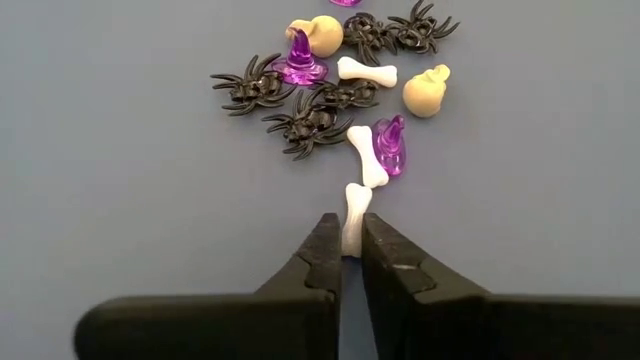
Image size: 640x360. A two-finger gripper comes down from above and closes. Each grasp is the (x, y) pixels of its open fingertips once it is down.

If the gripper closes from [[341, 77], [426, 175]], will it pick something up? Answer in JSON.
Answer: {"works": false, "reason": "misses"}

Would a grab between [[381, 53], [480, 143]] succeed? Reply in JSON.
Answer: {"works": true}

